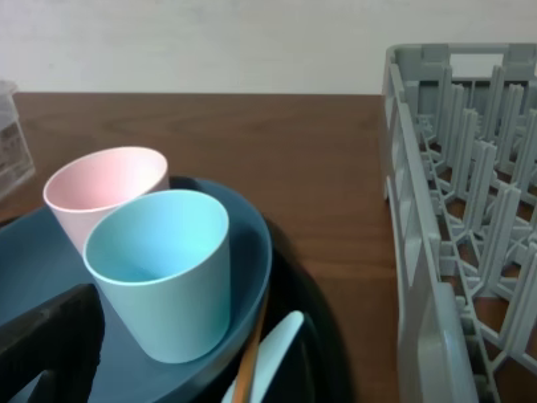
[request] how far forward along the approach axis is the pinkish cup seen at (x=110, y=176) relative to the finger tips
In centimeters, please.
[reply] 20.3 centimeters.
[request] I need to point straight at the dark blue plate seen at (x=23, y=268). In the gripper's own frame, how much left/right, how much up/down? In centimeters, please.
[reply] It's 20.8 centimeters left and 11.8 centimeters down in the gripper's frame.
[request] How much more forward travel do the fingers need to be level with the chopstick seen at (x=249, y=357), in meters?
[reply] Close to 0.098 meters.
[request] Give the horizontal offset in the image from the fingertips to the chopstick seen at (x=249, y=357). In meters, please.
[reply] Approximately 0.040 meters left.
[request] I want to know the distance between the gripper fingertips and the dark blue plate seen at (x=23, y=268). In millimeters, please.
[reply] Around 290 millimeters, I'd say.
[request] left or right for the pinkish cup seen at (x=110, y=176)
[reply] Confirmed: left.
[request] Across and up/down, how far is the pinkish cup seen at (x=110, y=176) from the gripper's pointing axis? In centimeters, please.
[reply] To line the gripper up with the pinkish cup seen at (x=110, y=176) in its own frame, it should move 15.2 centimeters left and 6.6 centimeters down.
